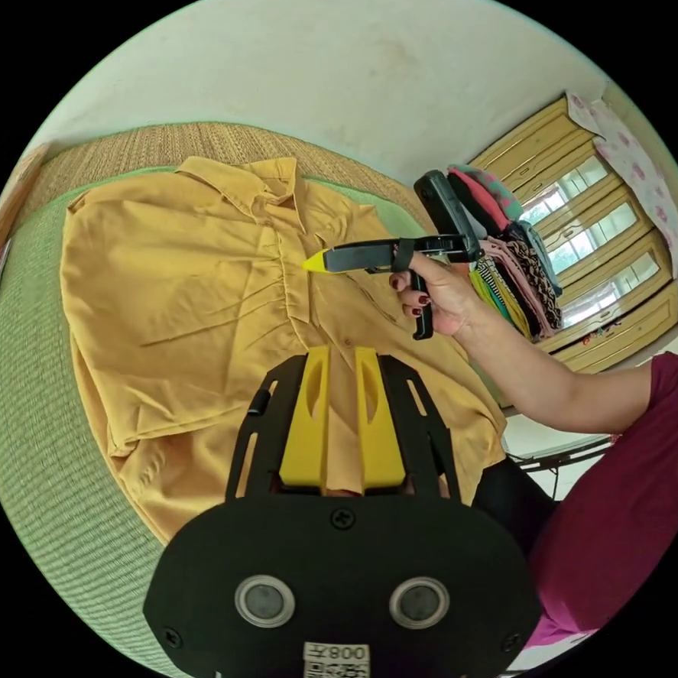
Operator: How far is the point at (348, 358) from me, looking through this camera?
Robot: Roughly 25.7 cm.
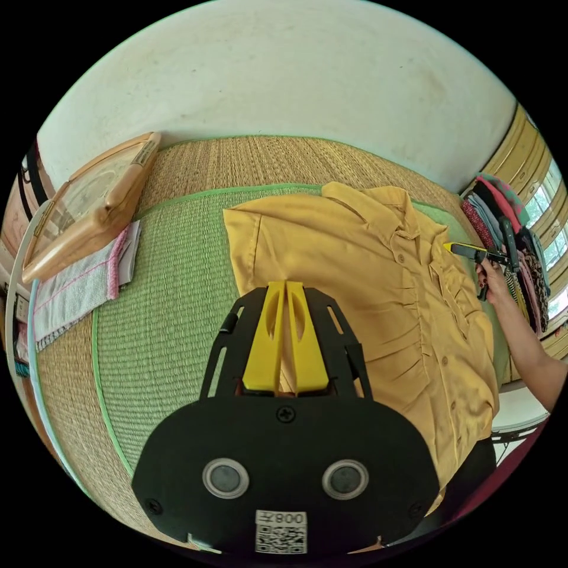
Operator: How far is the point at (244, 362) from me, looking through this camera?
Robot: Roughly 6.9 cm.
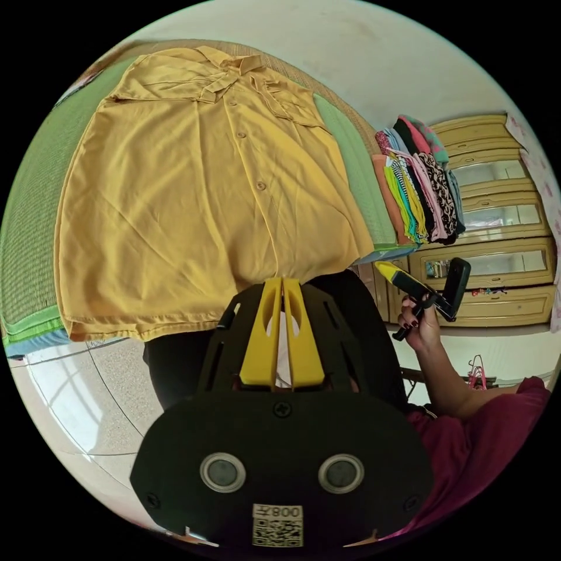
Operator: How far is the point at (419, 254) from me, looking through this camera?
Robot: Roughly 109.0 cm.
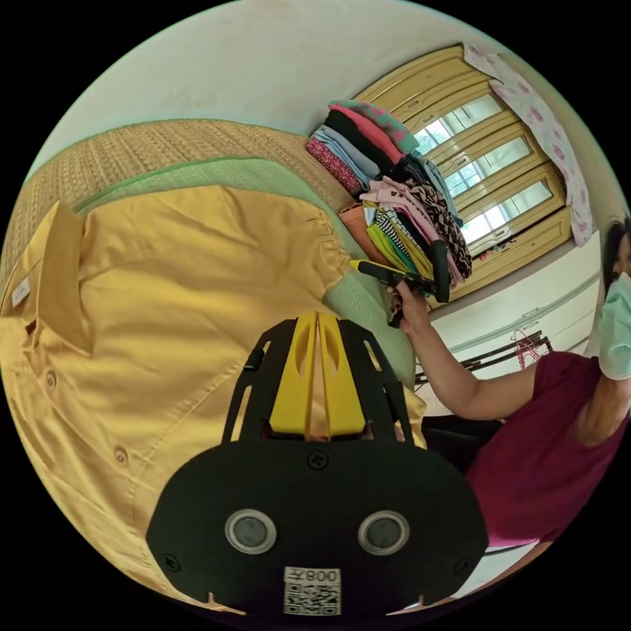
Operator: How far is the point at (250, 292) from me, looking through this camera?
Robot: Roughly 22.4 cm.
